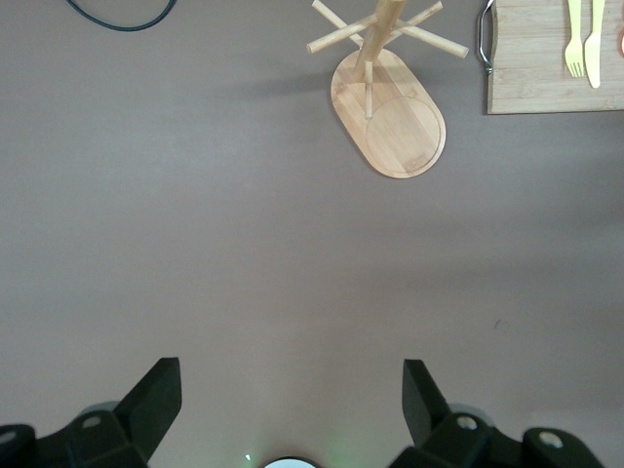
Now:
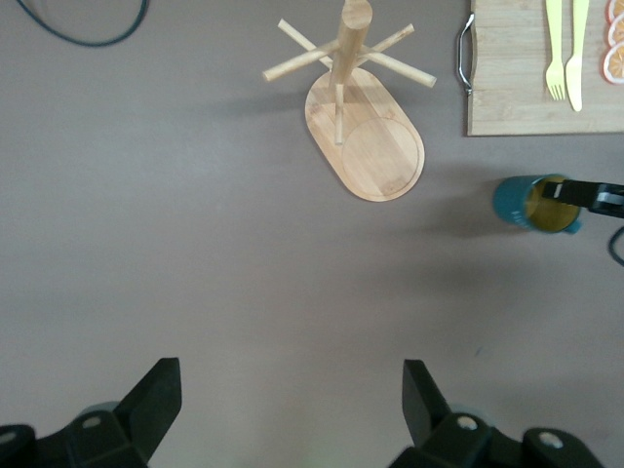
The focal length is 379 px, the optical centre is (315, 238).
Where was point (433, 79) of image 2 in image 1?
[465, 50]
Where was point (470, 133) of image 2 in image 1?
[490, 111]
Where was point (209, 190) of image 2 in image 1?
[238, 169]
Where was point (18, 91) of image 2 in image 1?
[56, 75]
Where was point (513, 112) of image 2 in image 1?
[532, 90]
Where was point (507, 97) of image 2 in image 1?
[526, 75]
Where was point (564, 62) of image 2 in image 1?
[582, 40]
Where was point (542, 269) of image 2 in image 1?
[559, 243]
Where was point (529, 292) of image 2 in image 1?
[547, 266]
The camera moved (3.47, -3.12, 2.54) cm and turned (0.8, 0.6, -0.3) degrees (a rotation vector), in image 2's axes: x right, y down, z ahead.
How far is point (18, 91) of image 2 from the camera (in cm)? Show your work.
In image 1: (56, 75)
Lens distortion: small
With the camera's turn undone = (56, 75) rotated by (-0.8, -0.6, 0.3) degrees = (53, 79)
Parallax in x = 53 − 18 = 35 px
Pixels from centre = 53 − 315 = -262 px
Depth = (focal length × move right − pixels from centre × move ahead) / parallax = (379 × 3.47 − (-262) × 2.54) / 35 = (1315.13 − (-665.48)) / 35 = 1980.61 / 35 = 56.6 cm
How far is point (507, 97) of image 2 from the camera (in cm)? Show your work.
In image 1: (526, 75)
Lens distortion: small
With the camera's turn undone = (526, 75) rotated by (-0.8, -0.6, 0.3) degrees = (520, 83)
Parallax in y = 83 − 97 = -14 px
Pixels from centre = 83 − 238 = -155 px
Depth = (focal length × move down − pixels from centre × move ahead) / parallax = (379 × (-3.12) − (-155) × 2.54) / (-14) = (-1182.48 − (-393.7)) / (-14) = -788.78 / (-14) = 56.3 cm
